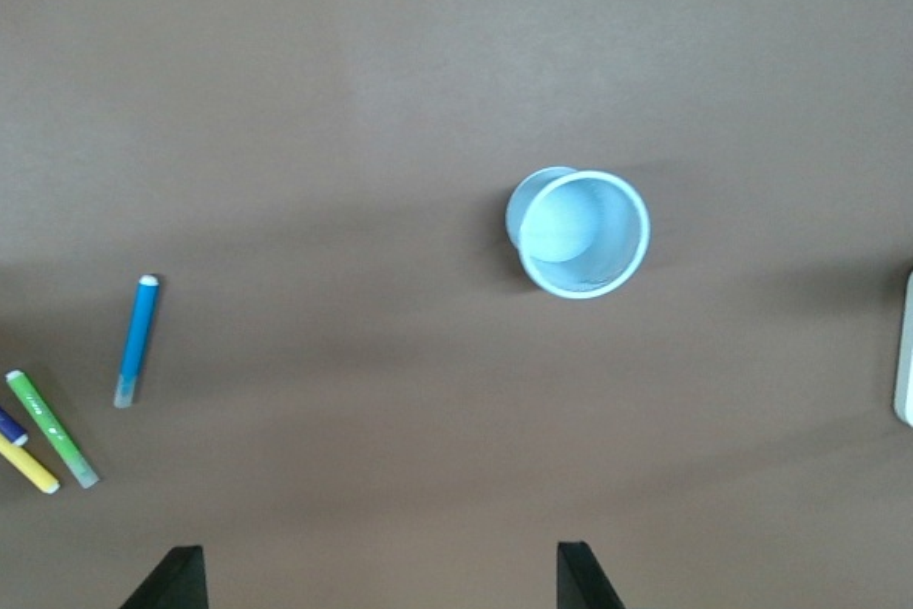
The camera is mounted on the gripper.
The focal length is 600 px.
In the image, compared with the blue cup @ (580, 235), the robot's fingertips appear lower.
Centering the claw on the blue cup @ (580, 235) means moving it 148 millimeters right and 106 millimeters up.
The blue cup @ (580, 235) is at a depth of 506 millimeters.
